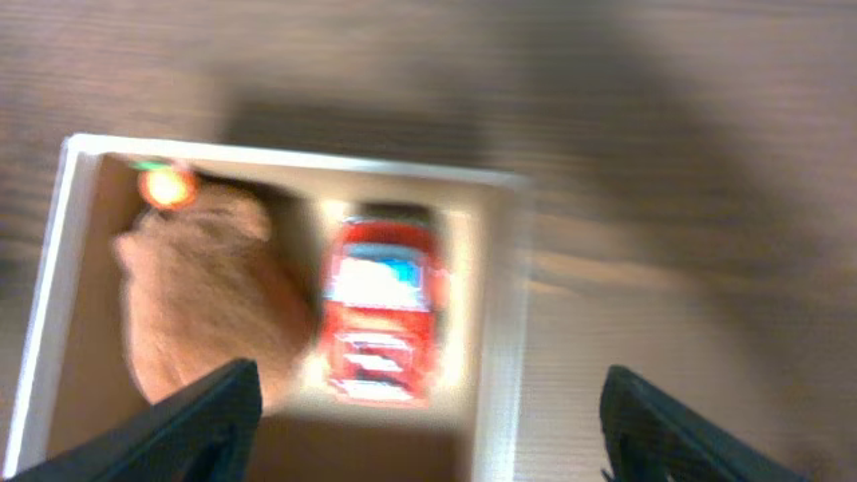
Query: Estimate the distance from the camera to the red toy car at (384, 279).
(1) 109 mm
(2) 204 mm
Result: 2
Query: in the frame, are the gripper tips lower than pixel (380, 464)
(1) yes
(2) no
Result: 2
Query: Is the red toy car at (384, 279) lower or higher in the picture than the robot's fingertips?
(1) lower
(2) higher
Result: 2
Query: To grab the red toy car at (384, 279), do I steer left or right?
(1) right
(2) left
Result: 2
